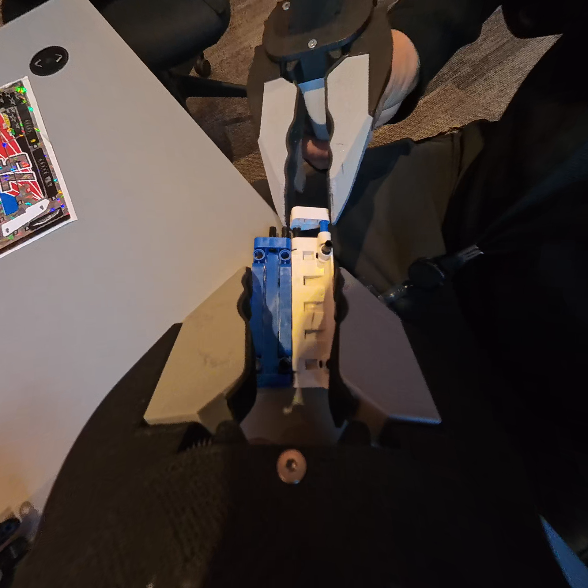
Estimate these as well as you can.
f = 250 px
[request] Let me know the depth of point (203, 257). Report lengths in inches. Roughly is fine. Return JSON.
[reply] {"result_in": 6}
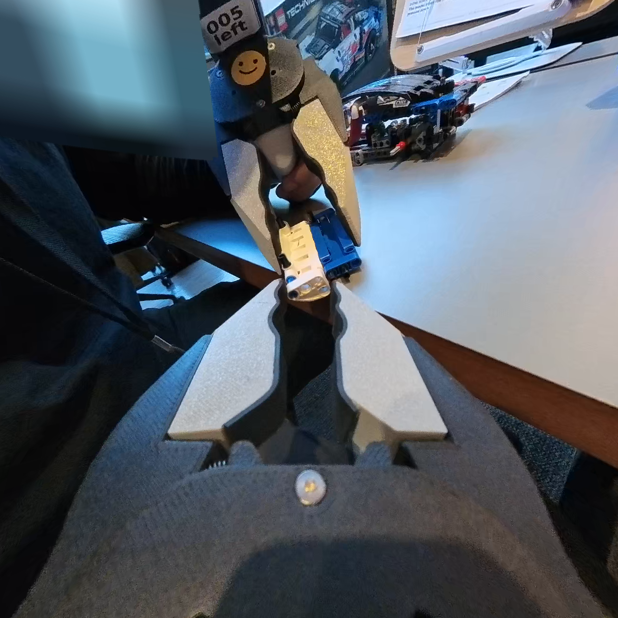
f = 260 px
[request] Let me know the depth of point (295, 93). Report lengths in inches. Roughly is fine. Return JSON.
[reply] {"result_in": 7}
